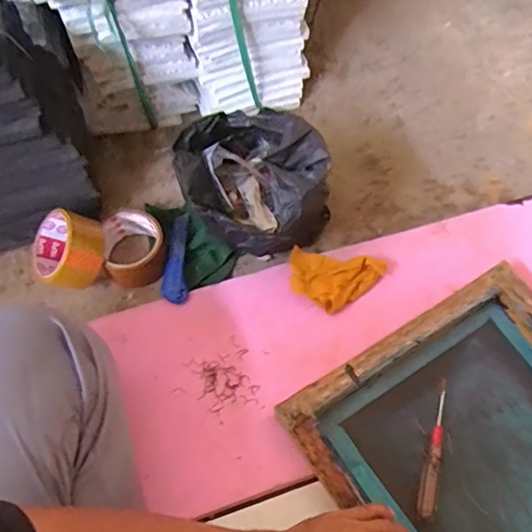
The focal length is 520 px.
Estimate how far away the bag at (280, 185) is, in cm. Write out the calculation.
Opposite edges: (172, 164), (330, 164)
Actual span: about 19.8 cm
Span in pixels = 330 - 172 = 158 px
Distance = focal length * actual span / span in pixels = 520 * 19.8 / 158 = 65.2 cm
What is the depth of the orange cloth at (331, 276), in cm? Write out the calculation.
Opposite edges: (287, 261), (385, 272)
Actual span: about 12.9 cm
Span in pixels = sqrt((385 - 287)^2 + (272 - 261)^2) = 99 px
Distance = focal length * actual span / span in pixels = 520 * 12.9 / 99 = 67.8 cm
